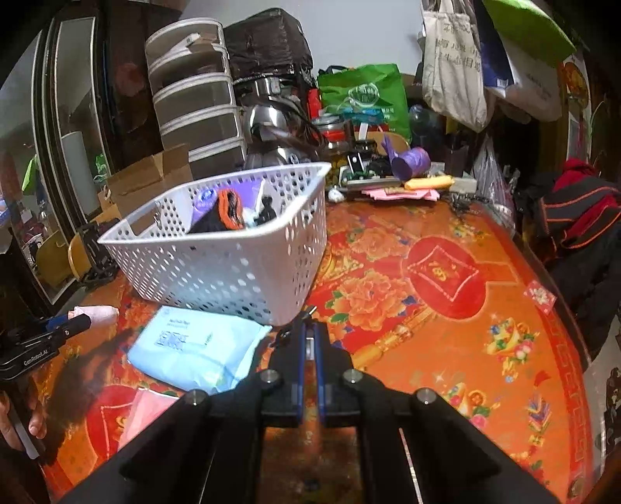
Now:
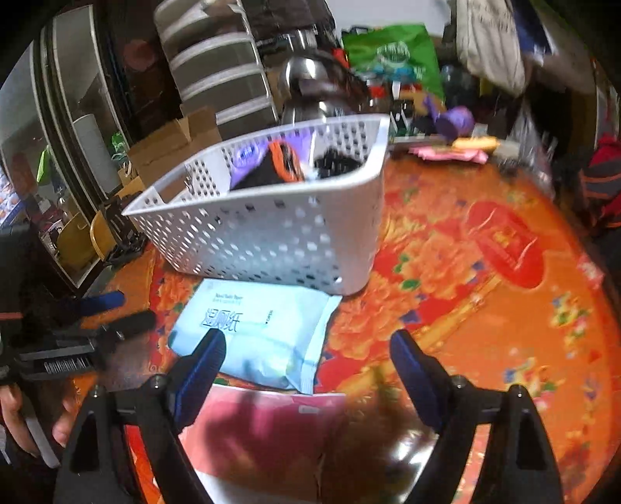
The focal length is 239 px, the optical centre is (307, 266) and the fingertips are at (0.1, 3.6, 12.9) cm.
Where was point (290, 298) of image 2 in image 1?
[227, 325]
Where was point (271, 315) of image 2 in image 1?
[210, 338]
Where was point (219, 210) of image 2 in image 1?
[171, 249]
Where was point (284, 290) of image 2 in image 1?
[223, 319]
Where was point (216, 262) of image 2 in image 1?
[173, 292]
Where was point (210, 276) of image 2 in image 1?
[168, 304]
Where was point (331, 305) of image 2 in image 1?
[262, 333]
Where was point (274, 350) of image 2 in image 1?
[210, 366]
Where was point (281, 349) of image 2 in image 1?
[216, 366]
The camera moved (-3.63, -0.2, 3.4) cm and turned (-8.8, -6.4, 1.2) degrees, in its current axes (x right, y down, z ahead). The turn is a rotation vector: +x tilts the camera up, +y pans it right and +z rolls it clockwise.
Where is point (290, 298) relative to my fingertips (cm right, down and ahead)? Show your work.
Match in image 1: (227, 325)
Lens distortion: too large to triangulate
Estimated depth ≈ 18.9 cm
Right of the camera = (x - centre x) × depth / focal length = (290 - 307) × 18.9 / 239 = -1.3 cm
Down from the camera = (y - centre y) × depth / focal length = (298 - 266) × 18.9 / 239 = 2.5 cm
From the fingertips = (right, down, depth) - fingertips = (-1.3, 2.5, 18.9) - (0.1, 3.6, 12.9) = (-1.4, -1.1, 6.0) cm
Would the fingertips close on that exact spot? no
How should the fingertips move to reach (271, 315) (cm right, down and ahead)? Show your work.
Match in image 1: (210, 338)
Lens distortion: too large to triangulate
Estimated depth ≈ 18.1 cm
Right of the camera = (x - centre x) × depth / focal length = (271 - 307) × 18.1 / 239 = -2.7 cm
Down from the camera = (y - centre y) × depth / focal length = (315 - 266) × 18.1 / 239 = 3.7 cm
From the fingertips = (right, down, depth) - fingertips = (-2.7, 3.7, 18.1) - (0.1, 3.6, 12.9) = (-2.8, 0.1, 5.2) cm
Would the fingertips close on that exact spot? no
